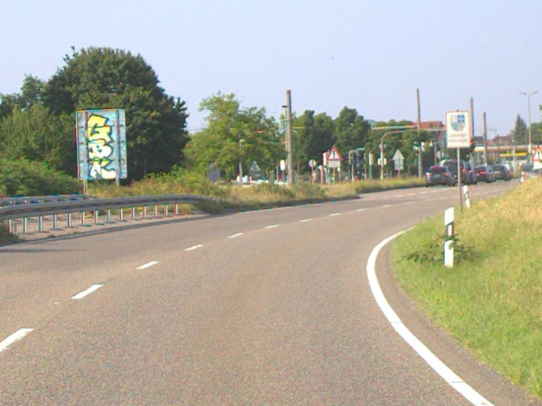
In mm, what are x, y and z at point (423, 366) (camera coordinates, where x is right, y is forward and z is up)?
(1195, 19702, -1272)

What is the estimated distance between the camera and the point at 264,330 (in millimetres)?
23966

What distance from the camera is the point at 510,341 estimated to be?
824 inches

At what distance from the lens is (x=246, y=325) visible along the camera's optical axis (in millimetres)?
24549

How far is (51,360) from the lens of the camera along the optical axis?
780 inches

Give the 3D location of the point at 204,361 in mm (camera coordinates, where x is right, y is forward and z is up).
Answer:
(-524, 19922, -1252)

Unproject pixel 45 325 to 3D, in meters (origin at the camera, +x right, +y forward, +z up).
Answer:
(-2.13, 23.79, -1.16)

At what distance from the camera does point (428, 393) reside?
57.7ft

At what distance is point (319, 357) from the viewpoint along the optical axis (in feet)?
67.2

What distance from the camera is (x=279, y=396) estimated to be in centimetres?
1702

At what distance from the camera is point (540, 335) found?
2071 centimetres

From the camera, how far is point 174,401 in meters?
16.7
